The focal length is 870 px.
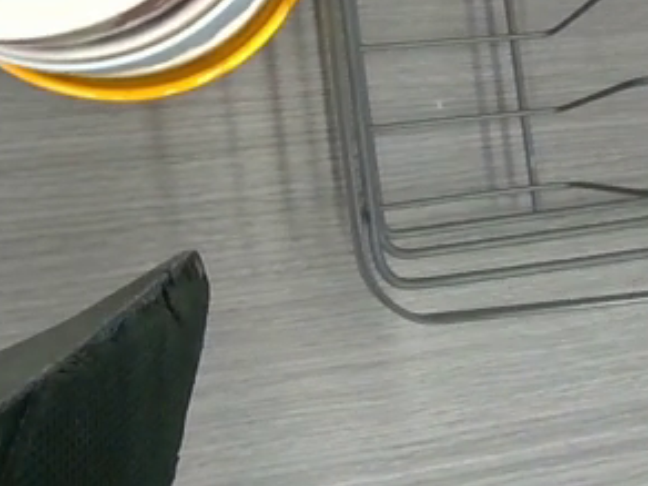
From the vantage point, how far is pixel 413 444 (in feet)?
1.149

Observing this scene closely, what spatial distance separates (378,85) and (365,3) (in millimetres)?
33

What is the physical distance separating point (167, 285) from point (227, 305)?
0.206 metres

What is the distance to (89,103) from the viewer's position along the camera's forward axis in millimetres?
335

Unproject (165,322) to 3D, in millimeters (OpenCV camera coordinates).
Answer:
(-23, 11, 134)

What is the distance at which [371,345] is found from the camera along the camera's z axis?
348 millimetres

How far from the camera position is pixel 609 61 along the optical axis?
35.5 cm

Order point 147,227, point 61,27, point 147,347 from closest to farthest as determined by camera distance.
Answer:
point 147,347, point 61,27, point 147,227

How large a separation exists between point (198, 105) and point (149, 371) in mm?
223

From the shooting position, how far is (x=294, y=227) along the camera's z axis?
13.51 inches

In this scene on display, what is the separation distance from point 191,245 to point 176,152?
3.5cm

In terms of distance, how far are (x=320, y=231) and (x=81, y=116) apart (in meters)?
0.097

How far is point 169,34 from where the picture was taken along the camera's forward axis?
226mm

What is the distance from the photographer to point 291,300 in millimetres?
344

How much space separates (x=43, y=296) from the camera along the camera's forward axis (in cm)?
33.5

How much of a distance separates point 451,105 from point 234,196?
0.305 ft

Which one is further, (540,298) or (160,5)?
(540,298)

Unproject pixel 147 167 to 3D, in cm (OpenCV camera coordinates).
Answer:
(-6.5, -2.9, 33.7)

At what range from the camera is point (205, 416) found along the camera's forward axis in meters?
0.342

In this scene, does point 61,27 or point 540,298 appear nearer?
point 61,27

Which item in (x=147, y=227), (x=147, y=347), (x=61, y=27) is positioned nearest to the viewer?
(x=147, y=347)

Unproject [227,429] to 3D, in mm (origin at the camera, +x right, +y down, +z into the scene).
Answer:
(-35, 69, 343)

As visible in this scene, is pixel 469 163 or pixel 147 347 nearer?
pixel 147 347
